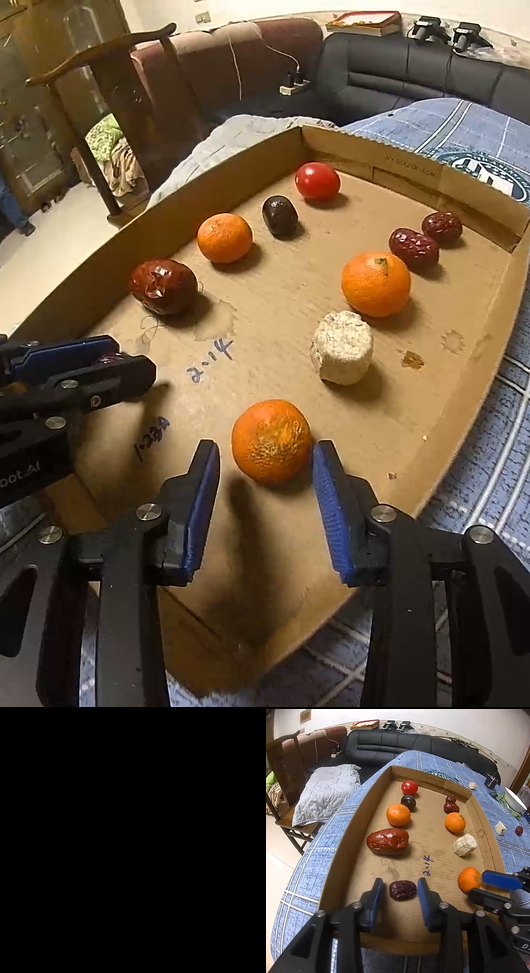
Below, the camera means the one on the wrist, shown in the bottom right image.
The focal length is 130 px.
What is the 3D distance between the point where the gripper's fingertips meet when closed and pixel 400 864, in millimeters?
20

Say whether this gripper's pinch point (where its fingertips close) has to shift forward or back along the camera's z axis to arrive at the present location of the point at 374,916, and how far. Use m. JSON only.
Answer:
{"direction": "back", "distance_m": 0.059}

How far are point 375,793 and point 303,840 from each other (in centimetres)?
102.6

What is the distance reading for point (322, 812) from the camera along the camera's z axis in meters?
0.51

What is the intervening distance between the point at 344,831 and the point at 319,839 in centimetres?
6.6

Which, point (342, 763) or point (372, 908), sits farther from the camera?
point (342, 763)

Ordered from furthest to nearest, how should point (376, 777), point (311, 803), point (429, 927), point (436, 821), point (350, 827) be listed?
point (311, 803) → point (376, 777) → point (436, 821) → point (350, 827) → point (429, 927)

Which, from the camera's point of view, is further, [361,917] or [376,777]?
[376,777]

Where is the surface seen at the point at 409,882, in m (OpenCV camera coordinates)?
(0.011, 0.040, 0.116)

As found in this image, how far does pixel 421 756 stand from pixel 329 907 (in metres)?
0.59

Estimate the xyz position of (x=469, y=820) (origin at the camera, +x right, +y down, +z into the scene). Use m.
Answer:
(0.149, -0.045, 0.227)

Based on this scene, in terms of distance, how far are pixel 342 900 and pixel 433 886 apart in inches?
3.96

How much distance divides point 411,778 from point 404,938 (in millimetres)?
282

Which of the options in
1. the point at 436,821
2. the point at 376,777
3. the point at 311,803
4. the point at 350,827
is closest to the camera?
the point at 350,827

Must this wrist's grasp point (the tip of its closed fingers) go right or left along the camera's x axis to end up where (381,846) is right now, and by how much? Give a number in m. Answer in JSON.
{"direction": "left", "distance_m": 0.019}

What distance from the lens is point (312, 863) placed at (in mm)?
124

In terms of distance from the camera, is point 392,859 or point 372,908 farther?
point 392,859

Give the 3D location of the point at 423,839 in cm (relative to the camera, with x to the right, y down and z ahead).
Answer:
(3.5, -0.2, 16.9)

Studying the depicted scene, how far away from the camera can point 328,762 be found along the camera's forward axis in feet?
3.12

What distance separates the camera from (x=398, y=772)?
0.24 m

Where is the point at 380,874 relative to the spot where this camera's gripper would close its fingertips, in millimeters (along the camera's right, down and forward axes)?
(-20, -7, 3)

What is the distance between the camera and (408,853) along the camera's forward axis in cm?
15.2

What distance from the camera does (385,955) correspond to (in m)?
0.08

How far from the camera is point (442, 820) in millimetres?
201

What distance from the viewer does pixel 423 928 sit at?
0.335ft

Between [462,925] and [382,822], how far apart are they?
0.511 ft

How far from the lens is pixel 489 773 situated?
958mm
